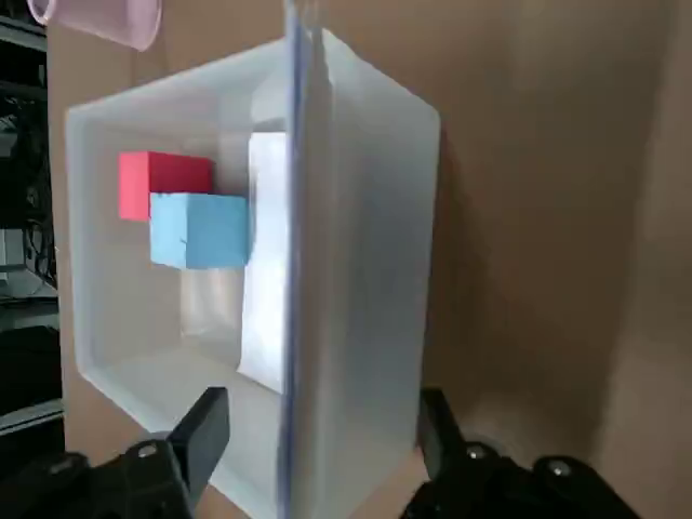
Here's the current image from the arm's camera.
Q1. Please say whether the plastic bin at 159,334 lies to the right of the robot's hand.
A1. no

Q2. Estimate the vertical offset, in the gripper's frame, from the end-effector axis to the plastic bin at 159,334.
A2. down: 5.9cm

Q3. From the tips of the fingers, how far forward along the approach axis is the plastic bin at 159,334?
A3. 28.0cm

